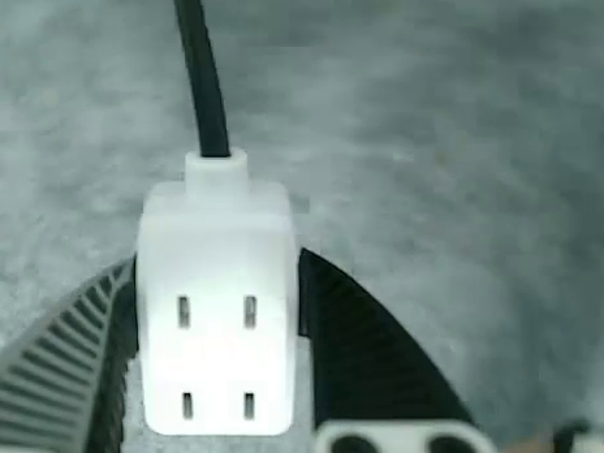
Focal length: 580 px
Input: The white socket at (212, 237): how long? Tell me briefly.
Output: About 5.6 centimeters, I think.
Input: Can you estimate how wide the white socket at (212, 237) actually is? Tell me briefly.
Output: About 3.1 centimeters, judging by the image.
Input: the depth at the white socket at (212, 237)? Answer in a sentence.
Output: It's 11.0 centimeters away.
